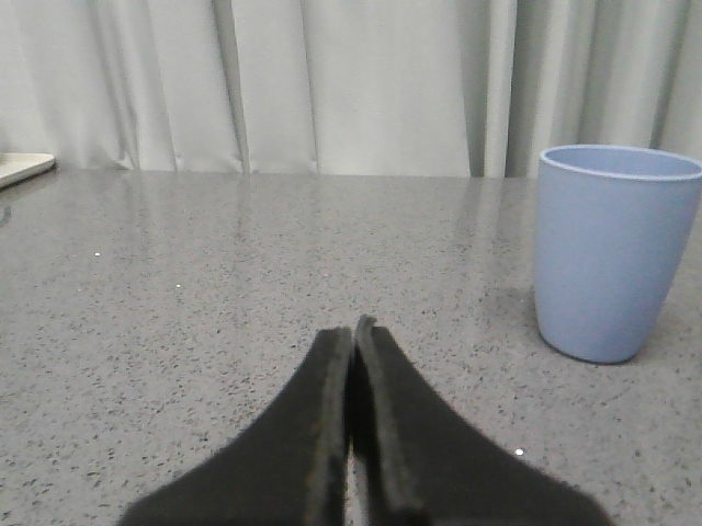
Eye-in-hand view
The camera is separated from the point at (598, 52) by 66.7 cm.
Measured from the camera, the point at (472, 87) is 66.3 cm away.
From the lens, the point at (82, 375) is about 27.7 cm away.
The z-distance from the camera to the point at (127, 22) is 63.3 cm.
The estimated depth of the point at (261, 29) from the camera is 61.7 cm.
